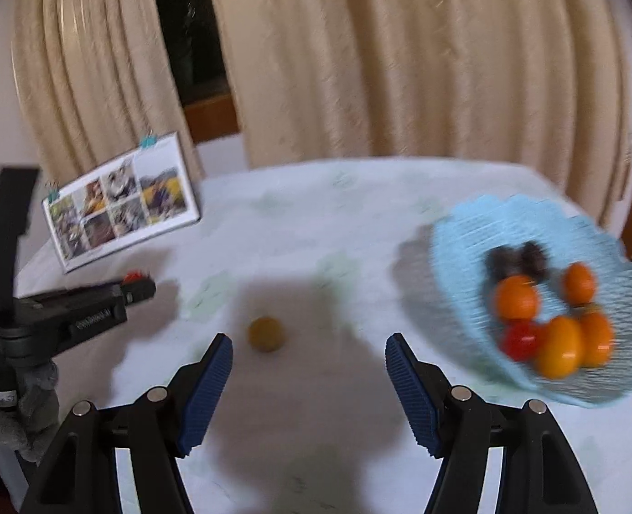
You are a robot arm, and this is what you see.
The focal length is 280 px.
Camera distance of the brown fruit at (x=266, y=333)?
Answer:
about 190 mm
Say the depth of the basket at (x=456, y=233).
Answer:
about 207 mm
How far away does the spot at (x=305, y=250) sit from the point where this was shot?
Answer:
about 291 mm
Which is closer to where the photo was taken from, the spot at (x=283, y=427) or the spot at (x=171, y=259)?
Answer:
the spot at (x=283, y=427)
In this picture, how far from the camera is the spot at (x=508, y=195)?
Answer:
about 330 mm
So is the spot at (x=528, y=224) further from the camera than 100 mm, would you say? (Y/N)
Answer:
Y
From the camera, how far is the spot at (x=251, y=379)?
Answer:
about 179 mm
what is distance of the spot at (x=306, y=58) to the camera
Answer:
about 480 mm
